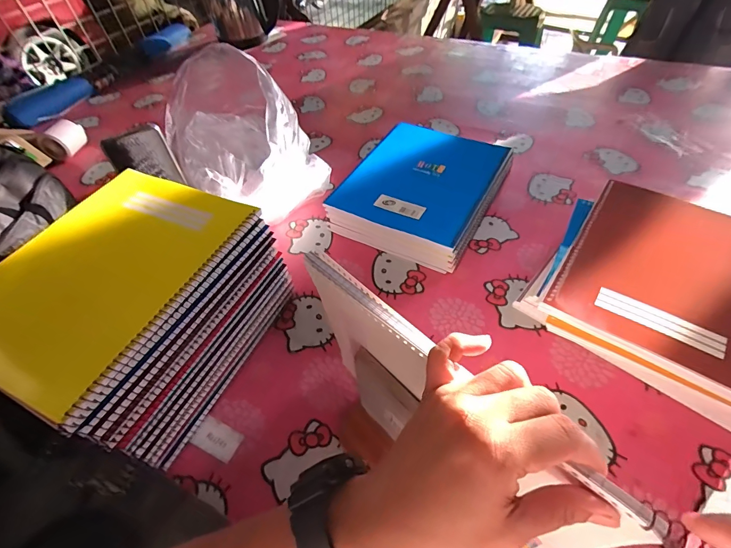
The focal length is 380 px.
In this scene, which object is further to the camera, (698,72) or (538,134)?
(698,72)

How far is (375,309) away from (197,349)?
0.731 feet

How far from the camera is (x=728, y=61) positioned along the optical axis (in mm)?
1295

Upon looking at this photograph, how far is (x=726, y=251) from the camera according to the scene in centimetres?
41.8

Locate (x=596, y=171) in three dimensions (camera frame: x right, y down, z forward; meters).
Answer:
(0.399, -0.178, 0.654)

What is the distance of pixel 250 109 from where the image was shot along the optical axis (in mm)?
760

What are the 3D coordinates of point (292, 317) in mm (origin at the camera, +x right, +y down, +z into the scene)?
(-97, 58, 503)

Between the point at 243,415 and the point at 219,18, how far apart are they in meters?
1.15

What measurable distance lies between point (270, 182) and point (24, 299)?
0.32m

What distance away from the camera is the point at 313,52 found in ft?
3.54

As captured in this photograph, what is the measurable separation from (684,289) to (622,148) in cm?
41.4

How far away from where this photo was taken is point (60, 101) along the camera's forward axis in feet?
3.07

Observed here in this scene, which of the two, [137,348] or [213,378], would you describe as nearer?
[137,348]

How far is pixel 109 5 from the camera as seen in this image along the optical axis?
1.08 m

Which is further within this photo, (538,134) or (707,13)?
(707,13)

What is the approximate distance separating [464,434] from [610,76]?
1030 mm

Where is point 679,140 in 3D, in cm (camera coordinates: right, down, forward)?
(57.5, -24.6, 69.3)

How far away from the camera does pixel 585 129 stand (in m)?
0.74

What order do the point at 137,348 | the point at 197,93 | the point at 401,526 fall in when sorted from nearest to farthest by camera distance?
the point at 401,526 < the point at 137,348 < the point at 197,93

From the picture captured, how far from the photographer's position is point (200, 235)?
0.55 metres

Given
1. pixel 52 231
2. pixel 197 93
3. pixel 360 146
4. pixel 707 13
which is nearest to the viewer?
pixel 52 231

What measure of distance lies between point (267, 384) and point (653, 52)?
1764mm

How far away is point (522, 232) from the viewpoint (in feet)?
1.88
